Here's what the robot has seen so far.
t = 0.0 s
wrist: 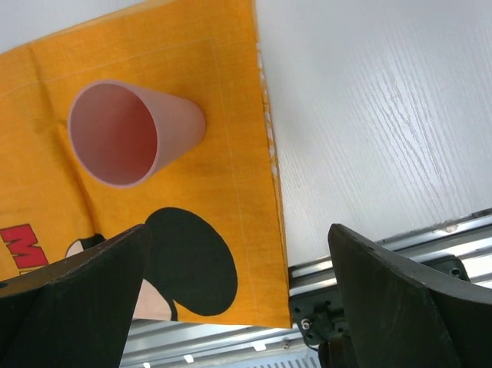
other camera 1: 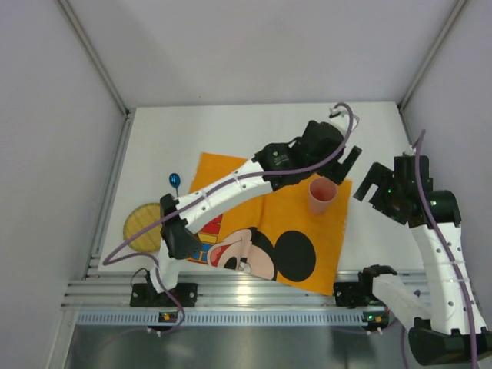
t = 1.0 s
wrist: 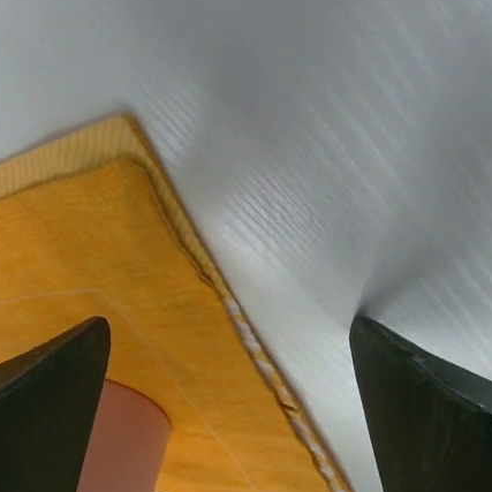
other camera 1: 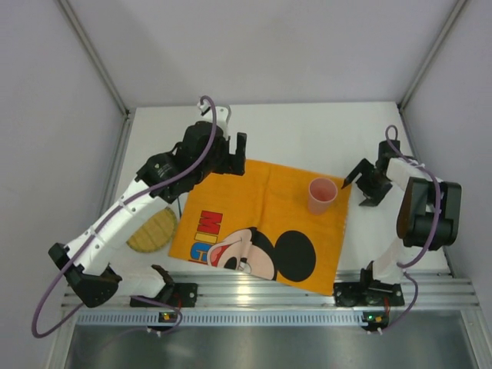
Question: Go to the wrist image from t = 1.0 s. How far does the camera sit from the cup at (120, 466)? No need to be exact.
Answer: The cup at (120, 466) has a depth from the camera of 19 centimetres.

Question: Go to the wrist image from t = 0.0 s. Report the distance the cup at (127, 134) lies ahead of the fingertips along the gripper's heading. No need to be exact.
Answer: The forward offset of the cup at (127, 134) from the gripper's fingertips along the gripper's axis is 16 centimetres.

